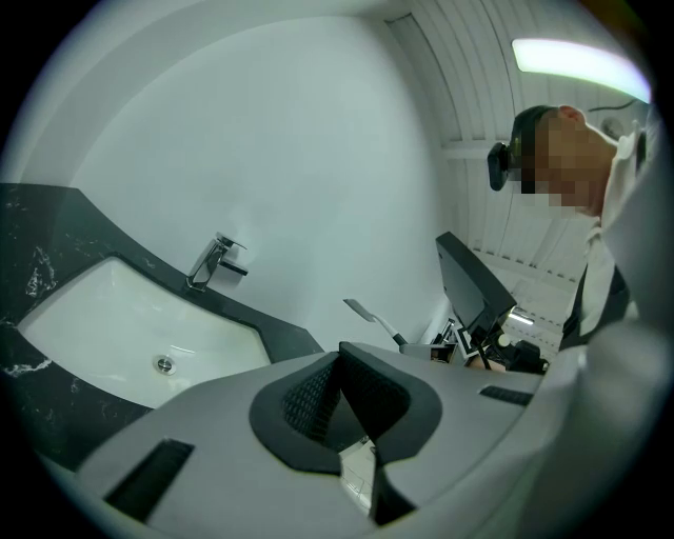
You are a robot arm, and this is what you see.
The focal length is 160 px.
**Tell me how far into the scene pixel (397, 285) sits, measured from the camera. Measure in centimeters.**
~119.1 centimetres

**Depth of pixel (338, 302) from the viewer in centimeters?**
~82.2 centimetres

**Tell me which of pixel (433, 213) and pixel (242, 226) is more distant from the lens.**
pixel (433, 213)

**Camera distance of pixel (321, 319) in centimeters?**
~78.1 centimetres

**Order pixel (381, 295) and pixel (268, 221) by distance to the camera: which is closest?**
pixel (268, 221)

